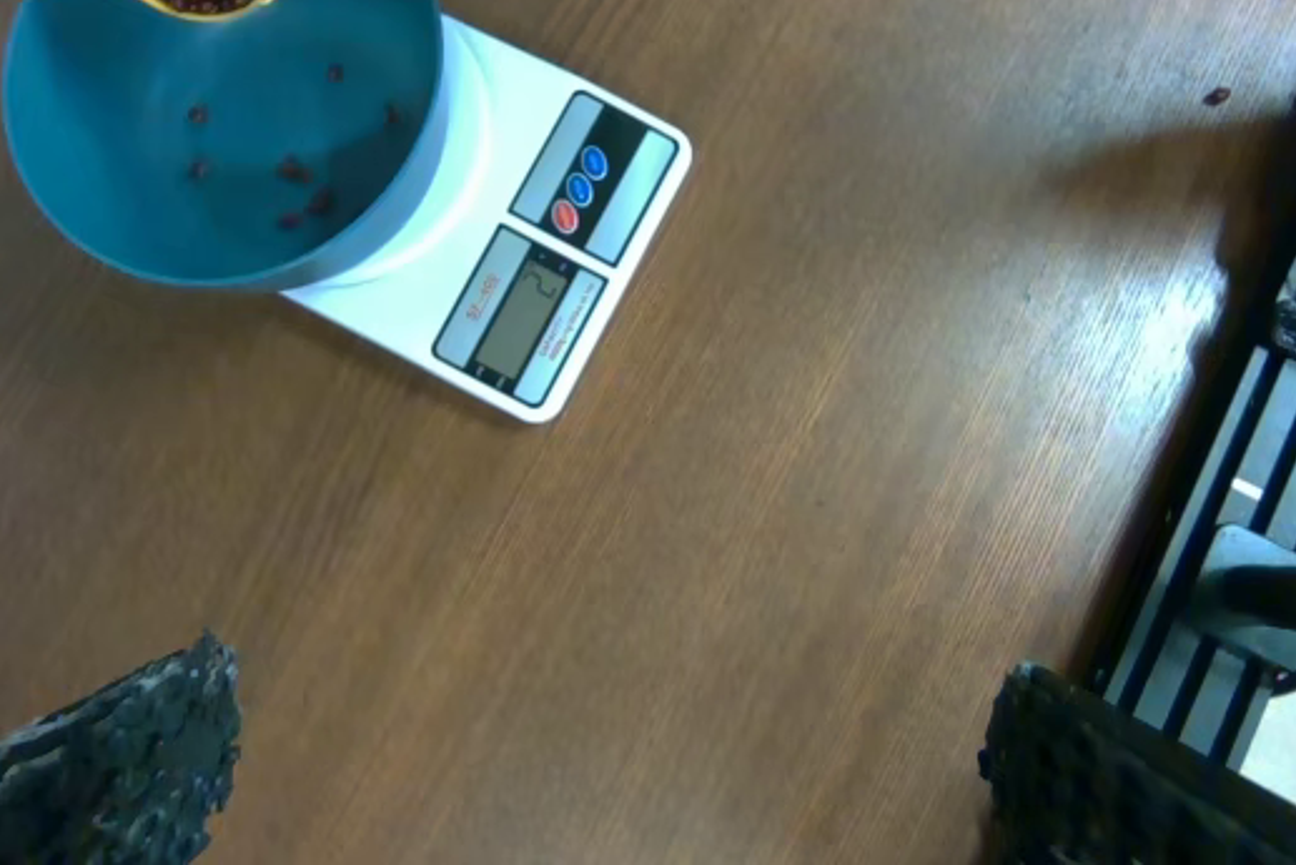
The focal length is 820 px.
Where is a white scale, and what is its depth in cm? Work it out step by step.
Location: (487, 289)
Opposite edges: (417, 363), (570, 75)
Span in the image = sqrt((570 - 417)^2 + (363 - 75)^2) = 326 px
Physical span: about 15.1 cm
Distance from the camera = focal length * physical span / span in the image = 820 * 15.1 / 326 = 38.0 cm
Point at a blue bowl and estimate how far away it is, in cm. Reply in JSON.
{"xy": [114, 66], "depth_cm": 33.8}
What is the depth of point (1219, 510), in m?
0.35
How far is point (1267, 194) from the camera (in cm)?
38.1
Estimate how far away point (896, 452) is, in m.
0.37
